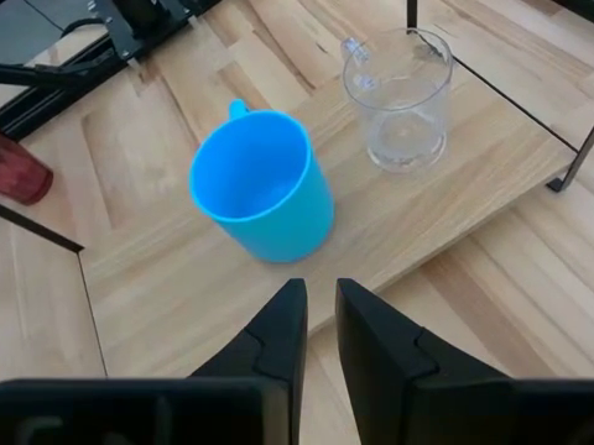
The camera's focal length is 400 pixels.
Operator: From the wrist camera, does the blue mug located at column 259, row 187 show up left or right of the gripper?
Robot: Left
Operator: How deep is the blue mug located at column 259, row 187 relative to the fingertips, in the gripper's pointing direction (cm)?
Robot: 23.6 centimetres
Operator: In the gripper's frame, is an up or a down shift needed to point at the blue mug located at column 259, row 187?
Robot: Down
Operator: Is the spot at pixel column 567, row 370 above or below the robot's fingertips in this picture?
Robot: Below
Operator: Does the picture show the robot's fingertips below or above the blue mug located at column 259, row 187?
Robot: Below
